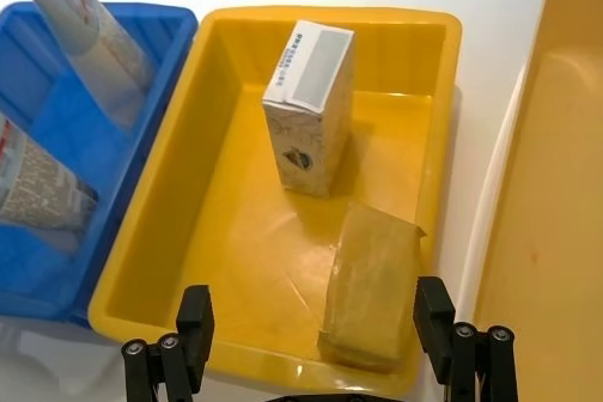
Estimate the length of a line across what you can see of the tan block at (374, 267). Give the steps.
Physical size ≈ 7.2 cm
Endpoints: (360, 367), (382, 212)
Apparent size = √((382 − 360)² + (367 − 212)²) = 157 px
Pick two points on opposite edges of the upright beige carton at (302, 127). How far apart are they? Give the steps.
Physical size ≈ 11.2 cm
Endpoints: (290, 188), (323, 25)
Apparent size = √((323 − 290)² + (188 − 25)²) = 166 px
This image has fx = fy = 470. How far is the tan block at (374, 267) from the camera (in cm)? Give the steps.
Depth = focal length × physical size ÷ apparent size = 470 × 7.2 ÷ 157 = 21.6 cm
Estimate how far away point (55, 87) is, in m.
0.43
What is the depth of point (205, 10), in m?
0.44
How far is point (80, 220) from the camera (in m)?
0.30
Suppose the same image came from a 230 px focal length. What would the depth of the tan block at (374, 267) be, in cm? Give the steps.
Depth = focal length × physical size ÷ apparent size = 230 × 7.2 ÷ 157 = 10.5 cm
